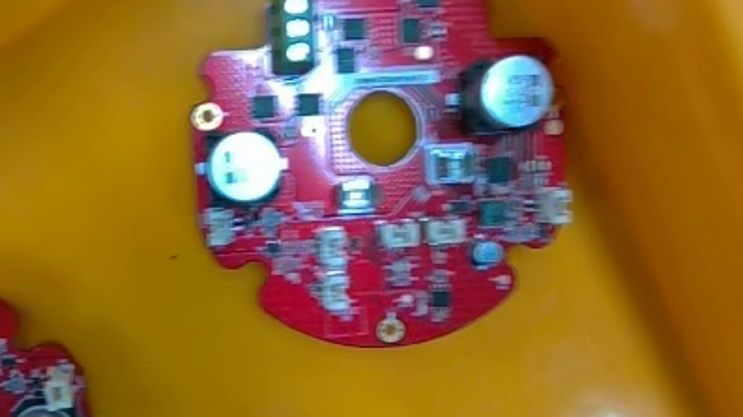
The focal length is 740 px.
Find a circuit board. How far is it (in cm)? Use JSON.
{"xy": [276, 161], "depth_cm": 16.1}
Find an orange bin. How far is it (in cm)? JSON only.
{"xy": [23, 42], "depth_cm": 17.4}
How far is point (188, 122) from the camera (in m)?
0.181
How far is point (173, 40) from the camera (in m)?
0.176
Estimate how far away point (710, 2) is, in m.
0.121
